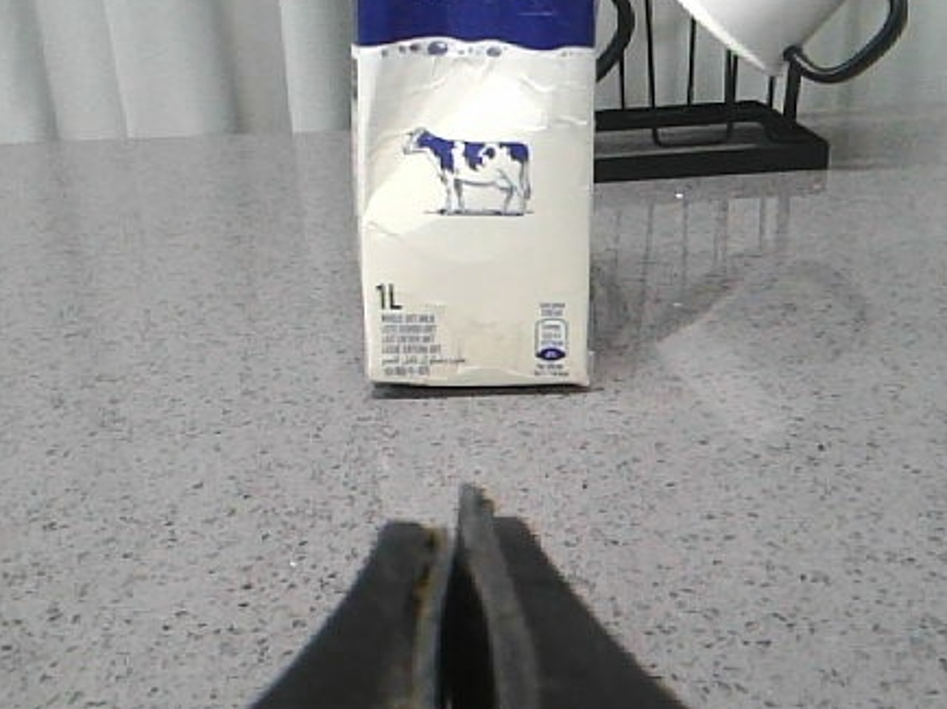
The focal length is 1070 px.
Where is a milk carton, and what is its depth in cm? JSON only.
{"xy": [474, 129], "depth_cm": 32.3}
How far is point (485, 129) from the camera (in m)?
0.322
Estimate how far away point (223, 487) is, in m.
0.313
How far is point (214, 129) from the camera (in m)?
0.772
